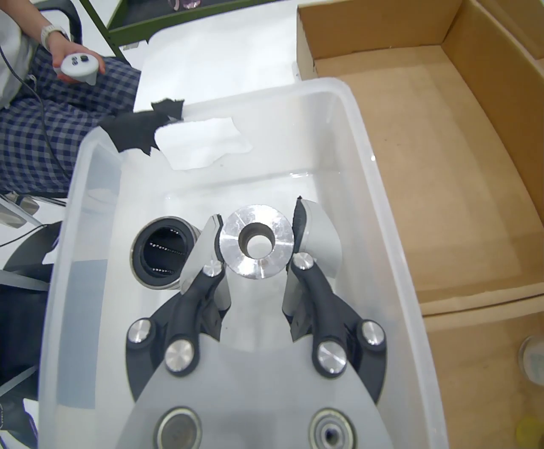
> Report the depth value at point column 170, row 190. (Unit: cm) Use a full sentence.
Along the camera's viewing axis, point column 170, row 190 is 23.6 cm out.
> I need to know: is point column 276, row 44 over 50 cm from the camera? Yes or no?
No.
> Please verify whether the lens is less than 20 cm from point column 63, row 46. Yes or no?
No.
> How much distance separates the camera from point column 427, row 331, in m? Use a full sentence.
Measured from the camera, point column 427, row 331 is 0.156 m away.
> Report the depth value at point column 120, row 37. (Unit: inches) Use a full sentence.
The distance between the lens and point column 120, row 37 is 26.2 in.
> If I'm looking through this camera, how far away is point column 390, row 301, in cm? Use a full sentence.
Measured from the camera, point column 390, row 301 is 9.6 cm away.
